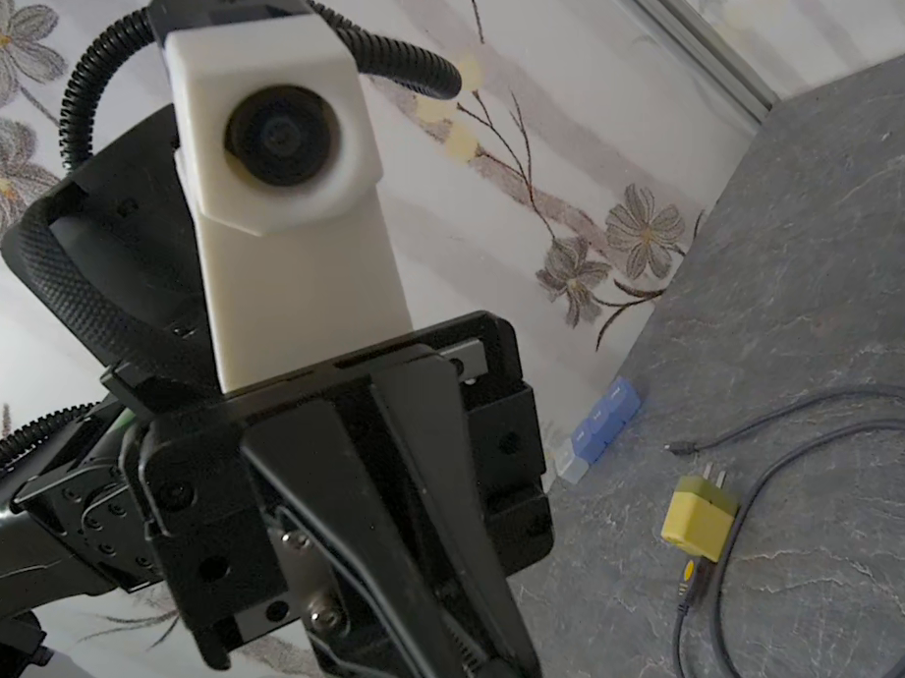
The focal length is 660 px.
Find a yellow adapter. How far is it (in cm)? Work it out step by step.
Position in the image: (697, 526)
Edges: (686, 552), (716, 474)
Apparent size = sqrt((716 - 686)^2 + (552 - 474)^2) = 84 px
Physical size ≈ 5.6 cm
Depth = focal length * physical size / apparent size = 660 * 5.6 / 84 = 44.0 cm
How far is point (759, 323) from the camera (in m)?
0.575
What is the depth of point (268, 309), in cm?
15.2
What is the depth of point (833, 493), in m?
0.413
